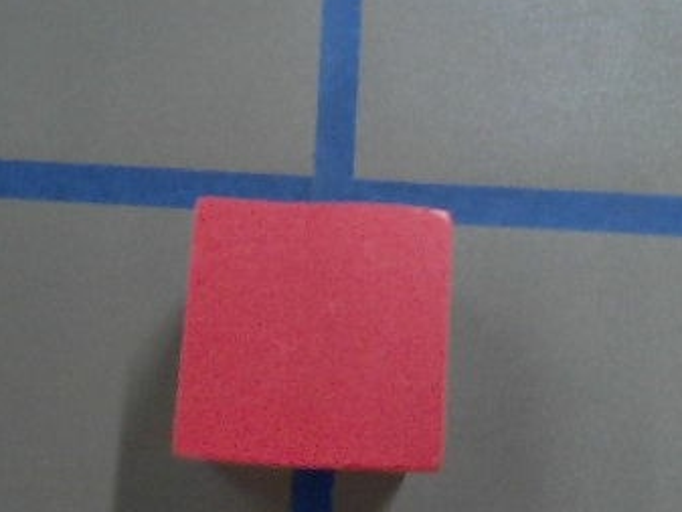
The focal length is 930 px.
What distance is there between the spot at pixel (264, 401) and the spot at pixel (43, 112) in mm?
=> 109
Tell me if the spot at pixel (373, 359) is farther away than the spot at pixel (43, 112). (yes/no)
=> no
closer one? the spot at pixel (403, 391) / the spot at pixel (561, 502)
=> spot at pixel (403, 391)
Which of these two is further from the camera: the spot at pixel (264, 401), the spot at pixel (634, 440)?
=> spot at pixel (634, 440)
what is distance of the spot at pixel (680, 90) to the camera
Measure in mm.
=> 245
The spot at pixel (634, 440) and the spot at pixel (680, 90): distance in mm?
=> 88
